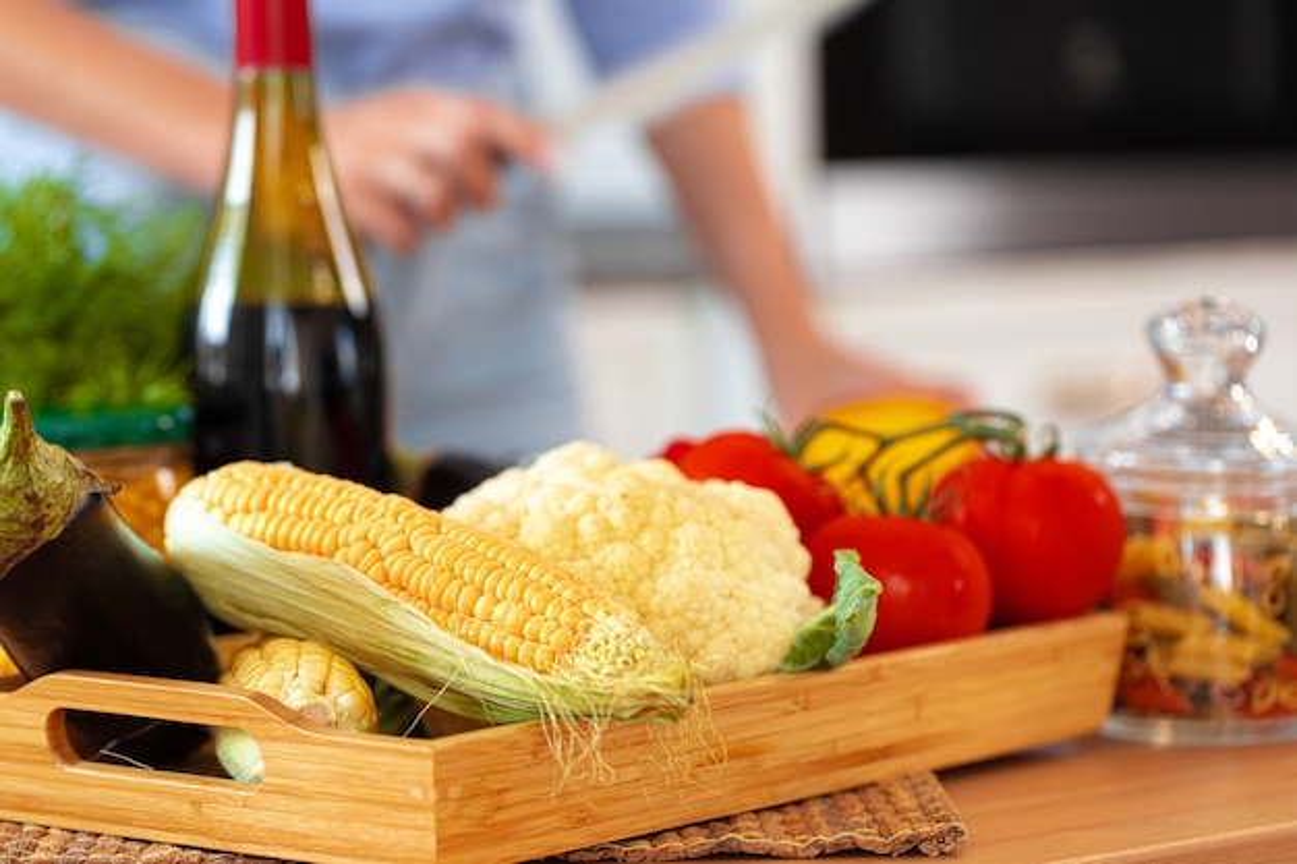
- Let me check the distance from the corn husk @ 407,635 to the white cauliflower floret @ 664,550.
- Just about 0.099 m.
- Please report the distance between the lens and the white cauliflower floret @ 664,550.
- About 0.985 m.
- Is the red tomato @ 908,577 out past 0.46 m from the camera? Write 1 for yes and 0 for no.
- 1
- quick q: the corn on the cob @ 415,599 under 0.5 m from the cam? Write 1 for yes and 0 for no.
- 0
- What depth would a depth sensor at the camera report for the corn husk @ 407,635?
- Maybe 0.939 m.
